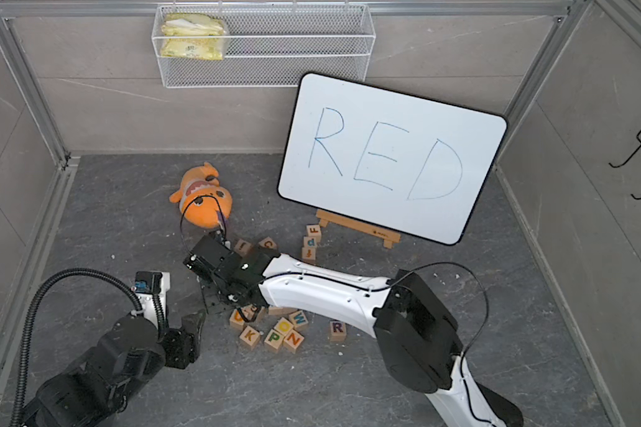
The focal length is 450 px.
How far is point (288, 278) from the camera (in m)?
0.623
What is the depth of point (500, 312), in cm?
94.3
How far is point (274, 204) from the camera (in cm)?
111.9
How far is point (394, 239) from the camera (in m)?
1.009
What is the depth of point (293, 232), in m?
1.071
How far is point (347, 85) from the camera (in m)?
0.934
